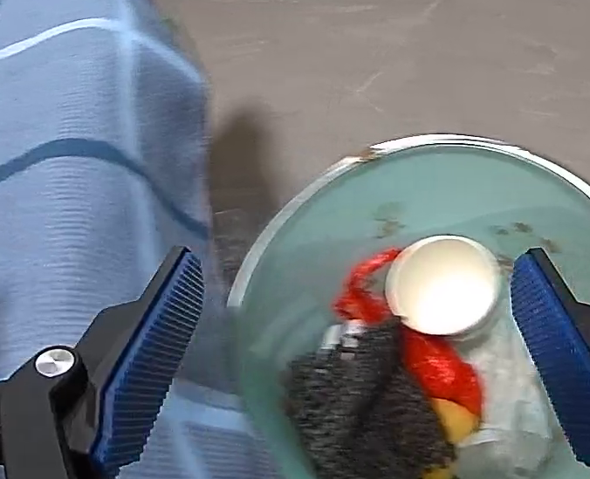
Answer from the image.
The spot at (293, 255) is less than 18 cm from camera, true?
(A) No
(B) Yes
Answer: (A) No
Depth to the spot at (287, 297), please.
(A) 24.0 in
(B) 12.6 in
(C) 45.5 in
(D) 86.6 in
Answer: (B) 12.6 in
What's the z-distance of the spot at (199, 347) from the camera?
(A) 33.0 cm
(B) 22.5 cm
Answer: (B) 22.5 cm
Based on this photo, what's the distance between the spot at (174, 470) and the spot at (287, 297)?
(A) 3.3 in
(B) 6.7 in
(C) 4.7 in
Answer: (B) 6.7 in
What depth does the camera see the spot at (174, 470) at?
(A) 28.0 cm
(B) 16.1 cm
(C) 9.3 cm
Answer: (B) 16.1 cm
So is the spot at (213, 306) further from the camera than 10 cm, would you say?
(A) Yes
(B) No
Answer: (A) Yes
